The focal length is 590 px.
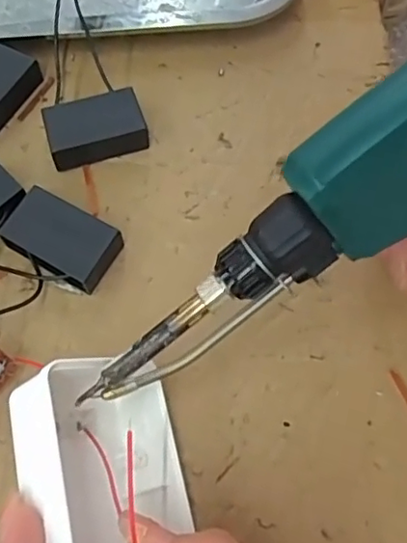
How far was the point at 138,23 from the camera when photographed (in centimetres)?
29.7

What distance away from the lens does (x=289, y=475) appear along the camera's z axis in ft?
0.789

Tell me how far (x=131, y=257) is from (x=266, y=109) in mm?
108

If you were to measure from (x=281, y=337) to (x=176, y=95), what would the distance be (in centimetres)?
13.8

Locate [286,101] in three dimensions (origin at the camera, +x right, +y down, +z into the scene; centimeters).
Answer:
(4.4, -9.1, 30.5)

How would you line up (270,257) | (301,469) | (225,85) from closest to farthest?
(270,257) → (301,469) → (225,85)

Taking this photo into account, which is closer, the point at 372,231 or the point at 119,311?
the point at 372,231

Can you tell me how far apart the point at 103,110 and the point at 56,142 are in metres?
0.029

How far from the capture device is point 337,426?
0.248 metres

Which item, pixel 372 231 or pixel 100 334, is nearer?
pixel 372 231

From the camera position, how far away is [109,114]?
0.279 metres

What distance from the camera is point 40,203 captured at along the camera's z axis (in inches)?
10.29

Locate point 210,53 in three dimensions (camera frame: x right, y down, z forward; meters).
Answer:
(0.004, -0.123, 0.316)

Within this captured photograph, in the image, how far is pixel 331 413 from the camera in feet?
0.818

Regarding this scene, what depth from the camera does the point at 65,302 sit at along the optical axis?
0.262 m

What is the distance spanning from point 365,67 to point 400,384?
0.166 metres

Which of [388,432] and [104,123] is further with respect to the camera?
[104,123]

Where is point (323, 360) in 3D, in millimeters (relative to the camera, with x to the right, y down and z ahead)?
(49, 35, 257)

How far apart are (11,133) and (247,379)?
16.9cm

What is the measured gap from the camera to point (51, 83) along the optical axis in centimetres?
30.2

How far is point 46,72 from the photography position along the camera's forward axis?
308 mm

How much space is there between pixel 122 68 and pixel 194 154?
0.068m

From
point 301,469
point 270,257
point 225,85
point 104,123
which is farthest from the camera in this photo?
point 225,85
